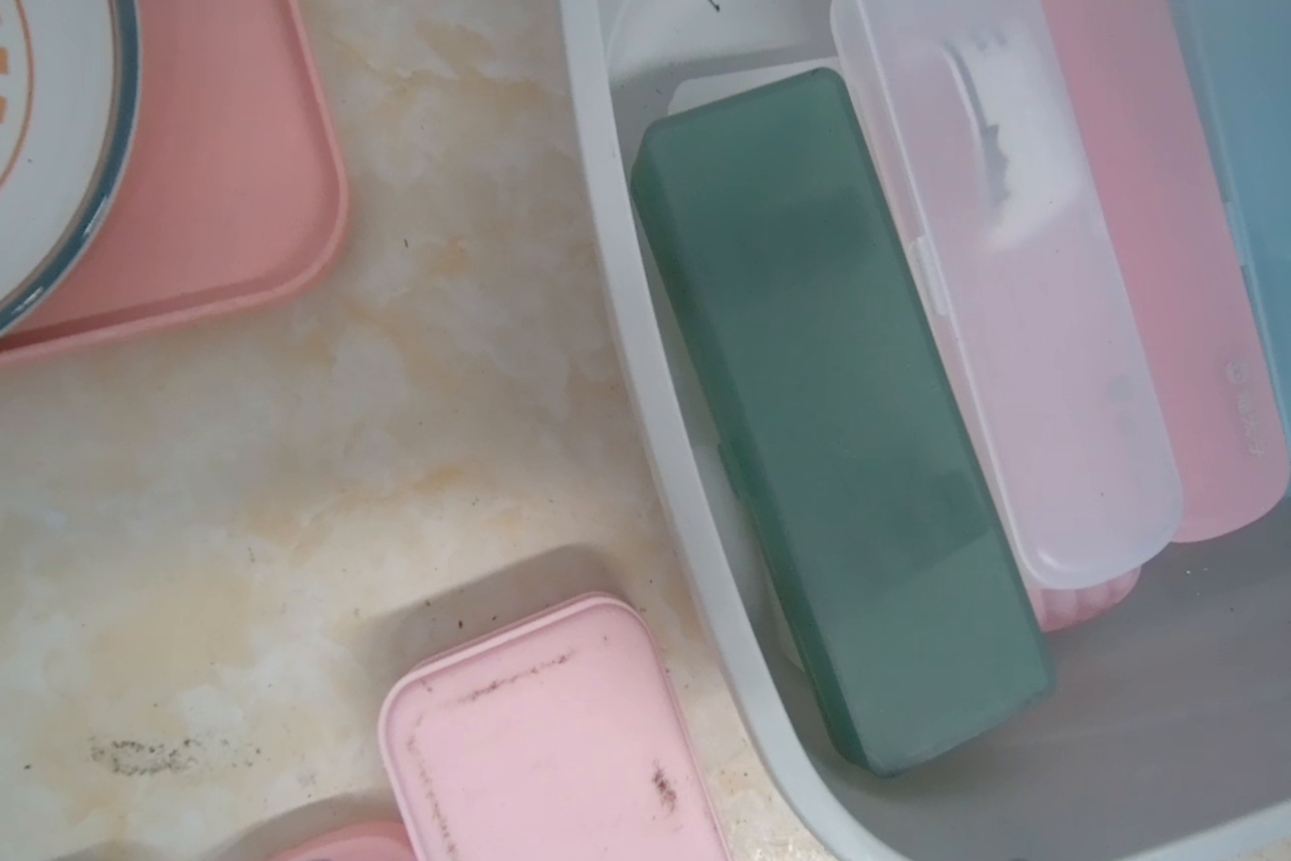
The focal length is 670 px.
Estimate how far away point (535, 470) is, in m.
0.240
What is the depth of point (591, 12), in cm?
16.0
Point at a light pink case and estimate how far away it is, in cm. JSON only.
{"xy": [1109, 20], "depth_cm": 25.1}
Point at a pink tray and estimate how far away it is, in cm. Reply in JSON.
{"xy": [225, 225], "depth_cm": 22.5}
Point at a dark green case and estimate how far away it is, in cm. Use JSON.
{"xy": [755, 183], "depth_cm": 20.2}
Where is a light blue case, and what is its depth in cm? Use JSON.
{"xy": [1257, 20], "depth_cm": 25.9}
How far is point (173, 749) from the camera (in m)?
0.217
